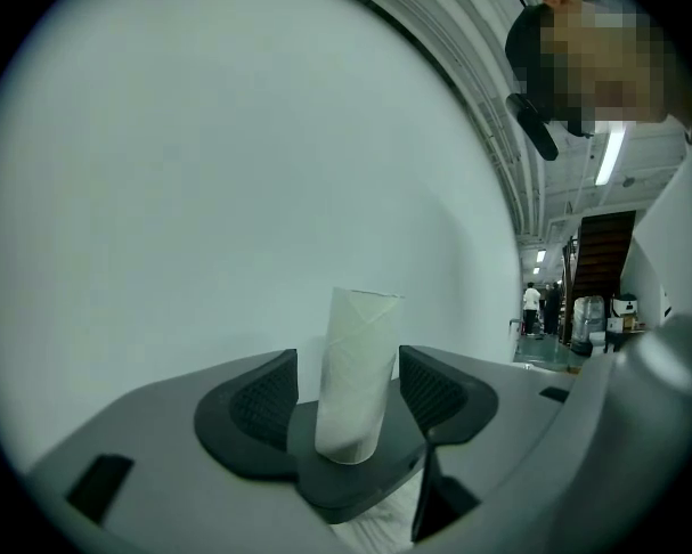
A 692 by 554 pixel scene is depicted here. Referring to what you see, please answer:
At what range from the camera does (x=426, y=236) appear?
0.237 m

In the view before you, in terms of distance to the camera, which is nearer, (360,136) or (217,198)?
(217,198)

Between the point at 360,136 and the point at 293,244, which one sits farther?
the point at 360,136

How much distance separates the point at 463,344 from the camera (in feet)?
1.085

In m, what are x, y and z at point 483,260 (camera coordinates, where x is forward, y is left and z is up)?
(0.394, -0.374, 0.042)

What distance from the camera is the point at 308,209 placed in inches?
5.12

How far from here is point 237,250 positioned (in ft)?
0.330

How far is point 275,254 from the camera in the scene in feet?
0.379

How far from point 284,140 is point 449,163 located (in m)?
0.381

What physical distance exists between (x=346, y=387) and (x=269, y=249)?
0.322ft

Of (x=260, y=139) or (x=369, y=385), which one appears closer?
(x=369, y=385)

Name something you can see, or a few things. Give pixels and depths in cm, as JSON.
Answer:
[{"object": "old toilet paper roll", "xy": [359, 361], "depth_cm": 7.8}, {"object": "plain pale wall", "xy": [210, 152], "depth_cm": 8.4}]

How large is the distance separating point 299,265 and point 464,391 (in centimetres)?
12.0

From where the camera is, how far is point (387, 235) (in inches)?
7.28

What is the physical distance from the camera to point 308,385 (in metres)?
0.129

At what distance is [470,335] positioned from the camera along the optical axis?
0.350m

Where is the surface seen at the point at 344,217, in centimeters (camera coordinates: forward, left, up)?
(15.1, 0.1, 5.5)

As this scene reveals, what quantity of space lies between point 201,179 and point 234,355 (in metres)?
0.119
